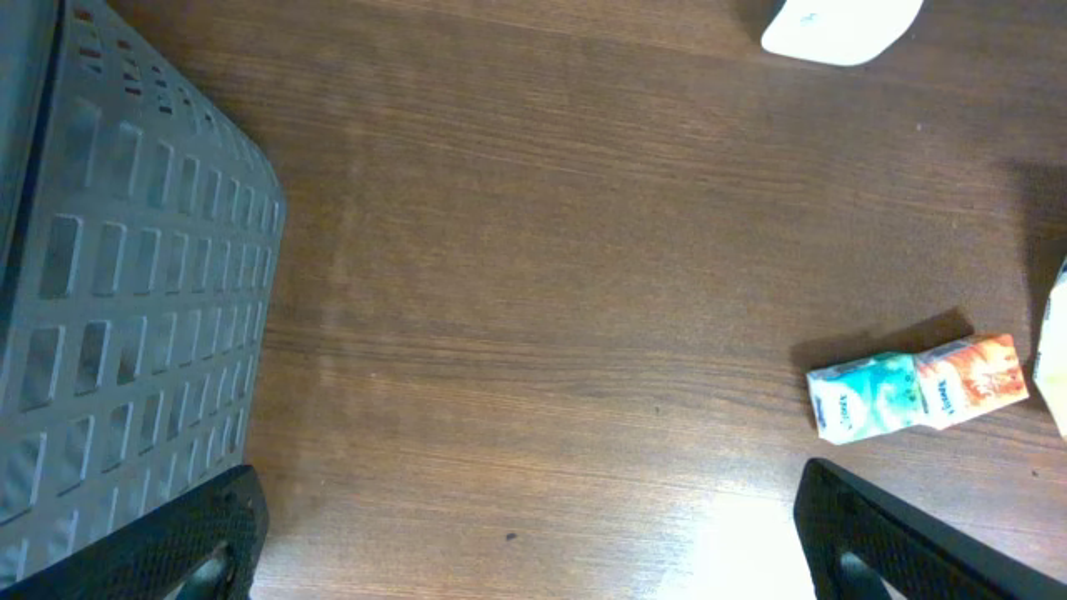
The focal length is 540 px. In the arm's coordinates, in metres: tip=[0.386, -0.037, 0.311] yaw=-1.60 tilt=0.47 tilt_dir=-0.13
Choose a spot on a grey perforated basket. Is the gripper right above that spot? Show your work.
Grey perforated basket: at (142, 207)
Where the gripper would land: (513, 350)
Gap right in the picture ≈ -0.150 m
Gap up in the picture ≈ 0.071 m
Picture right, in the arm's axes = (cos(yaw), sin(yaw)) = (cos(-1.60), sin(-1.60)) = (-0.029, -1.000)
Picture up, in the arm's axes = (-sin(yaw), cos(yaw)) = (1.000, -0.029)
Move = gap right · picture right + gap up · picture up = -0.150 · (-0.029, -1.000) + 0.071 · (1.000, -0.029) = (0.075, 0.148) m
Target = tip + move = (0.386, -0.037) + (0.075, 0.148) = (0.461, 0.111) m
Distance to move = √(0.075² + 0.148²) = 0.166 m
Lined up (within 0.02 m)? 0.166 ≥ 0.02, so no
